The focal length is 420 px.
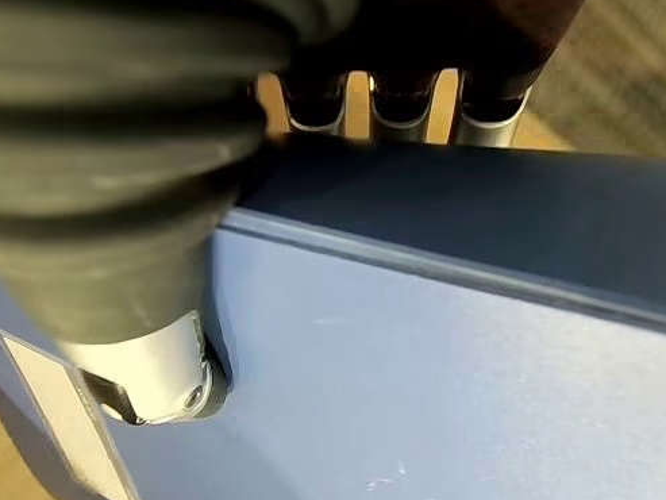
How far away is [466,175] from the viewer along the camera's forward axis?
0.084 meters

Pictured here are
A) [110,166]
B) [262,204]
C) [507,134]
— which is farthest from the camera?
[507,134]

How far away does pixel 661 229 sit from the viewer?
0.220ft

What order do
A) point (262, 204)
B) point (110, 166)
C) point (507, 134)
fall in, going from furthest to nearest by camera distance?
point (507, 134) > point (262, 204) > point (110, 166)

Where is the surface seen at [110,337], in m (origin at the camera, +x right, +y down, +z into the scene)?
(-0.037, 0.014, 0.068)

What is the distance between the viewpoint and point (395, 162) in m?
0.089

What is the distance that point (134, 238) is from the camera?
59 mm

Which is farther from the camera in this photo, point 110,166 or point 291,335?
point 291,335

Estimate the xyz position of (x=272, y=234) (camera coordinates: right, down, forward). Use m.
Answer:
(-0.010, -0.003, 0.070)

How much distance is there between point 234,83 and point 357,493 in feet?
0.272

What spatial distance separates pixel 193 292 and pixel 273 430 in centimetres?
3.8

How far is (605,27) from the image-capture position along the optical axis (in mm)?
589

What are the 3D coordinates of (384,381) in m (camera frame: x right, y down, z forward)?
(0.009, 0.022, 0.071)

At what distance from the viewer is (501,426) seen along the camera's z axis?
65 millimetres

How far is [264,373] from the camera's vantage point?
84 millimetres

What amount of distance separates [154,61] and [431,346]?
2.12 inches

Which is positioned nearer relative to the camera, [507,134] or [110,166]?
[110,166]

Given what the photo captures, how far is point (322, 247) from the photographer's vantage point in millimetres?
67

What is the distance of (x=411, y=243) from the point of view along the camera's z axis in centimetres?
6.5

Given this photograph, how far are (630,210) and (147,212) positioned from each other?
74mm

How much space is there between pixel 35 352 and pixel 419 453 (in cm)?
12.7

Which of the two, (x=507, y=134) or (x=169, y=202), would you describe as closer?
(x=169, y=202)
